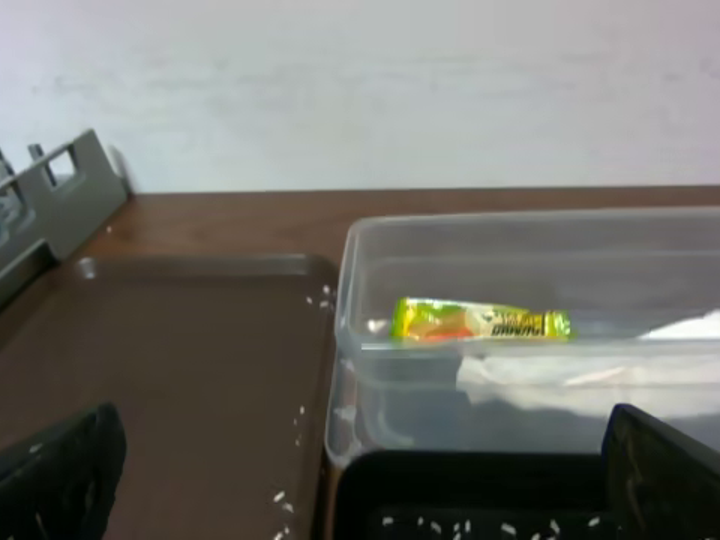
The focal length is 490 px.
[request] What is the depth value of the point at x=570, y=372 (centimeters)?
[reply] 29.7 cm
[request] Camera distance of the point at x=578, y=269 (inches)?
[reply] 14.4 in
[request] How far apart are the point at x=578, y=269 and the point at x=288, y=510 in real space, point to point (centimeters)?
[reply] 26.3 cm
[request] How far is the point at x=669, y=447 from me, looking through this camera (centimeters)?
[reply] 7.8 cm
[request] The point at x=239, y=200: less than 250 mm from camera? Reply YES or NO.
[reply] NO
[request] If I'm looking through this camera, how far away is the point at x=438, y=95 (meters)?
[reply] 0.550 m
